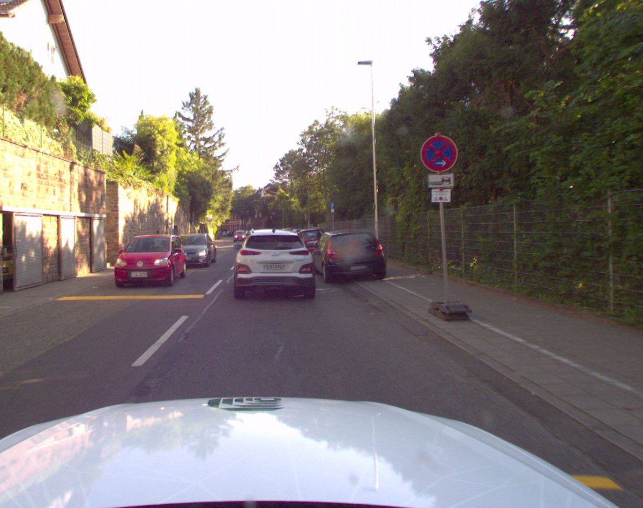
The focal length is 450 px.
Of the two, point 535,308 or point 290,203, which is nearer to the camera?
point 535,308

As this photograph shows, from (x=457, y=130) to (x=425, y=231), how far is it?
4.49 m

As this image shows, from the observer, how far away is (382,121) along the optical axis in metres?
18.8

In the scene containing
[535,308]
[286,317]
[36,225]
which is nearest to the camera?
[286,317]

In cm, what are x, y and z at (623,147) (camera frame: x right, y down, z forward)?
(471, -173, 826)

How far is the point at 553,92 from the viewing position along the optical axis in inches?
345

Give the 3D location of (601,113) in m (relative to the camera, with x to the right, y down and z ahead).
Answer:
(4.29, -2.23, 8.04)

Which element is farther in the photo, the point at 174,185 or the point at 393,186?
the point at 174,185

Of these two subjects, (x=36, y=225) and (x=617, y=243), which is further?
(x=36, y=225)

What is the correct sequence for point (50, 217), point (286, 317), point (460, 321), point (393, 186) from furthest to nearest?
point (393, 186) > point (50, 217) > point (286, 317) > point (460, 321)

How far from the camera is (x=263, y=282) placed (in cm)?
934

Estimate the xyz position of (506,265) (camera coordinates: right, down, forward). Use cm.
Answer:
(376, 20, 1057)

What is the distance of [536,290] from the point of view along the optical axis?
381 inches

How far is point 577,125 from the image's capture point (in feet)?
28.7

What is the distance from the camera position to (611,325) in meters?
7.18

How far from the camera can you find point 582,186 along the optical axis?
26.9 ft

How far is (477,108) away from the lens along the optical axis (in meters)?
12.2

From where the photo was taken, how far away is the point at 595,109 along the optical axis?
854 cm

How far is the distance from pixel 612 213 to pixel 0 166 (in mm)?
12491

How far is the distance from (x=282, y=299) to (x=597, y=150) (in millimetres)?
6050

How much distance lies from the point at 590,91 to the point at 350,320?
562 cm

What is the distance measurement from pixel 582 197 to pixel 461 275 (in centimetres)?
479

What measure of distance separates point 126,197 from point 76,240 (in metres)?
5.91
